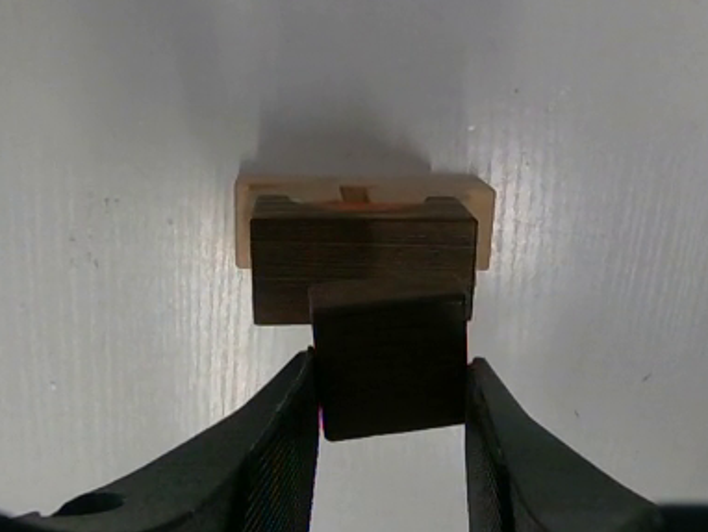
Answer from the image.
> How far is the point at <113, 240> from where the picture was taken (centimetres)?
26.1 cm
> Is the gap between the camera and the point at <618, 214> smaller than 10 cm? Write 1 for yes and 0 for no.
0
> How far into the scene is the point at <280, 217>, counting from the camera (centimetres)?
18.9 cm
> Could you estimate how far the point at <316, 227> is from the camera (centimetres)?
18.8 cm
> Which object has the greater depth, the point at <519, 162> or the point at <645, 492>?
the point at <645, 492>
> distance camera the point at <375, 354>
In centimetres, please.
14.0 cm
